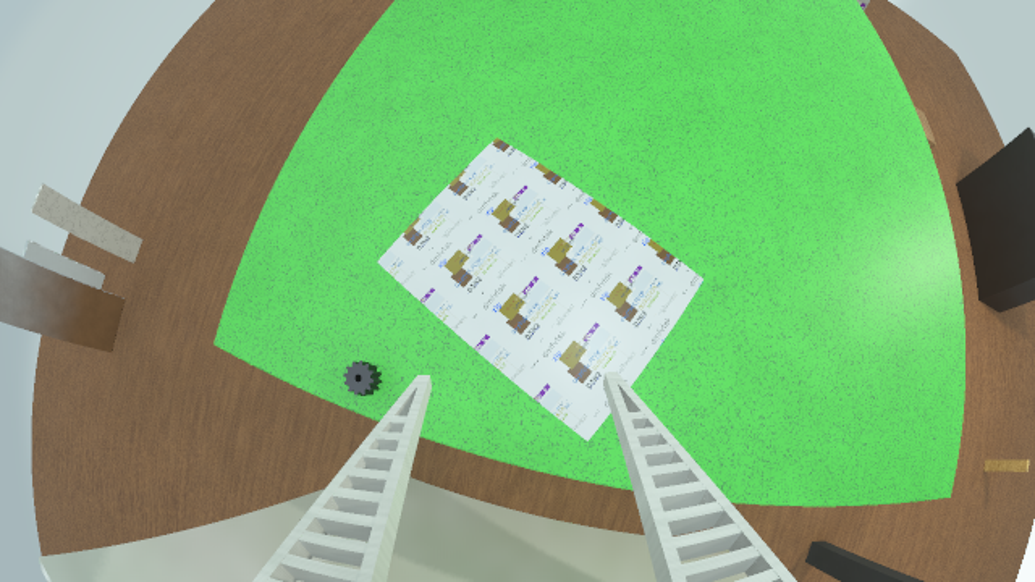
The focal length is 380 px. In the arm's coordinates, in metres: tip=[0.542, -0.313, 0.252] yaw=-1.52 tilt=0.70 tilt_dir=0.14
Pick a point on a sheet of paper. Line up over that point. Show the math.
Sheet of paper: at (542, 282)
Going straight down, the gripper lands at: (534, 389)
Gap right in the image ≈ 0.011 m
Gap up in the image ≈ 0.109 m
Image right, in the arm's axes = (cos(yaw), sin(yaw)) = (cos(-1.52), sin(-1.52)) = (0.051, -0.999)
Image up, in the arm's axes = (-sin(yaw), cos(yaw)) = (0.999, 0.051)
Move = gap right × image right + gap up × image up = 0.011 × (0.051, -0.999) + 0.109 × (0.999, 0.051) = (0.109, -0.005) m
Goal = tip + move = (0.542, -0.313) + (0.109, -0.005) = (0.651, -0.318) m
Length of the move = √(0.109² + (-0.005)²) = 0.109 m
Already lined up (within 0.02 m)? 0.109 ≥ 0.02, so no
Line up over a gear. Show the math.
Gear: at (363, 379)
Going straight down, the gripper lands at: (534, 389)
Gap right in the image ≈ -0.172 m
Gap up in the image ≈ 0.008 m
Image right, in the arm's axes = (cos(yaw), sin(yaw)) = (cos(-1.52), sin(-1.52)) = (0.051, -0.999)
Image up, in the arm's axes = (-sin(yaw), cos(yaw)) = (0.999, 0.051)
Move = gap right × image right + gap up × image up = -0.172 × (0.051, -0.999) + 0.008 × (0.999, 0.051) = (-0.001, 0.172) m
Goal = tip + move = (0.542, -0.313) + (-0.001, 0.172) = (0.541, -0.141) m
Length of the move = √((-0.001)² + 0.172²) = 0.172 m
Already lined up (within 0.02 m)? 0.172 ≥ 0.02, so no
